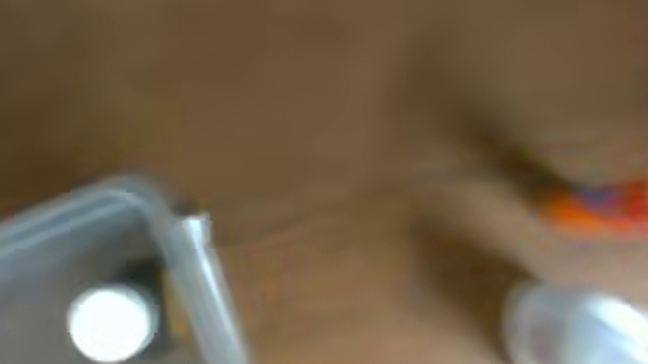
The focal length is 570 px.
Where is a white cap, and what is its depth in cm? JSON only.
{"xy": [112, 315], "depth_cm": 25.0}
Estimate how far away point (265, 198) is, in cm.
35.0
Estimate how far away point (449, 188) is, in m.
0.342
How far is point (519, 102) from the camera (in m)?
0.340
